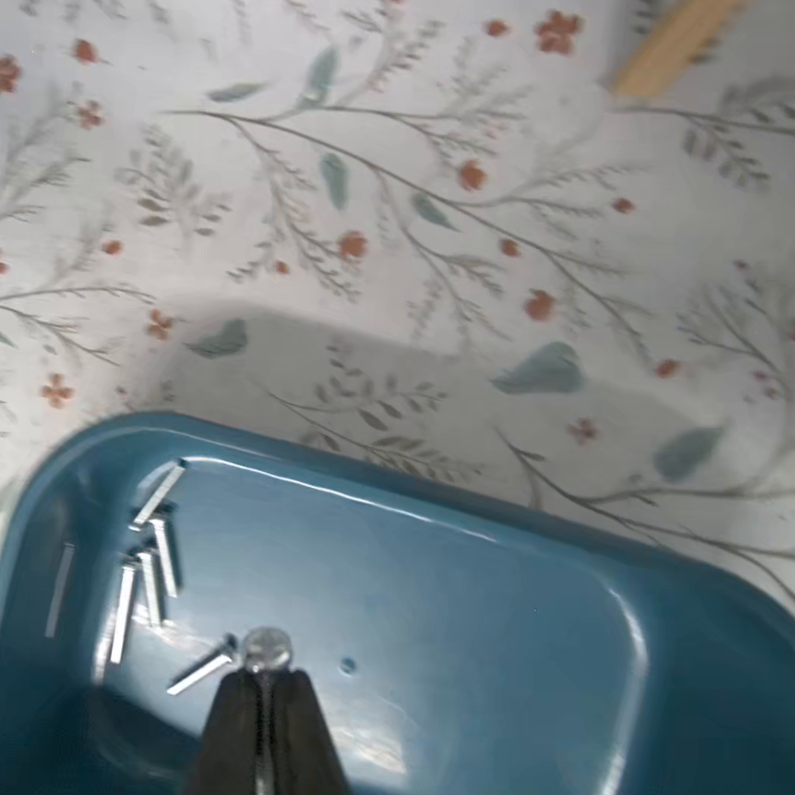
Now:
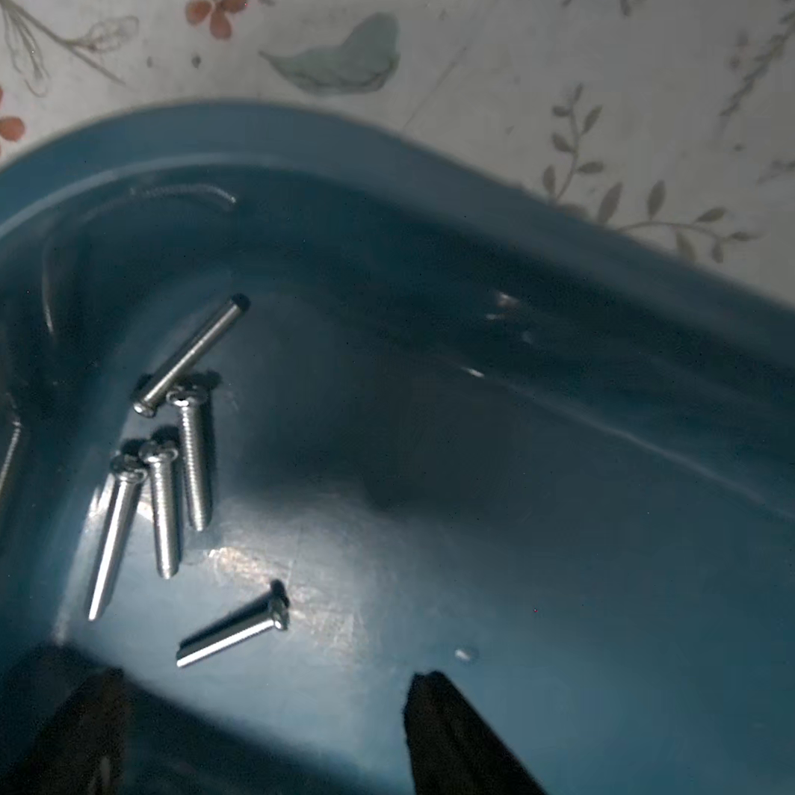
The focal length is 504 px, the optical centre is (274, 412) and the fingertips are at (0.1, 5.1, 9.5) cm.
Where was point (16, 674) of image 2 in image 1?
[71, 704]
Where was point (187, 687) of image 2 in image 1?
[177, 709]
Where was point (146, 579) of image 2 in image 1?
[147, 635]
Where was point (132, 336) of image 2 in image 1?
[127, 488]
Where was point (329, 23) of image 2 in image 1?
[212, 326]
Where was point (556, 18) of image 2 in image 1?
[319, 308]
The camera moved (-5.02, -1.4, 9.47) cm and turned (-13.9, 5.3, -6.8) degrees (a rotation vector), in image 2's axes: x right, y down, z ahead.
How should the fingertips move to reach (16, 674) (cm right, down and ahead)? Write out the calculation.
Same point in image 1: (71, 704)
Lens distortion: small, but non-square pixels can throw off triangulation
Estimated depth: about 13.2 cm
Right of the camera: about -6.8 cm
Down from the camera: about 6.4 cm
Offset = (right, down, depth) - fingertips = (-6.8, 6.4, 13.2) - (0.1, 5.1, 9.5) = (-6.9, 1.3, 3.7) cm
Between the fingers? no
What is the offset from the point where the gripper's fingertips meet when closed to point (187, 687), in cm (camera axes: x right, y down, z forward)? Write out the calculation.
Same point in image 1: (177, 709)
Lens distortion: small, but non-square pixels can throw off triangulation
Estimated depth: about 14.1 cm
Right of the camera: about -2.4 cm
Down from the camera: about 7.2 cm
Offset = (right, down, depth) - fingertips = (-2.4, 7.2, 14.1) - (0.1, 5.1, 9.5) = (-2.5, 2.1, 4.6) cm
Between the fingers? no
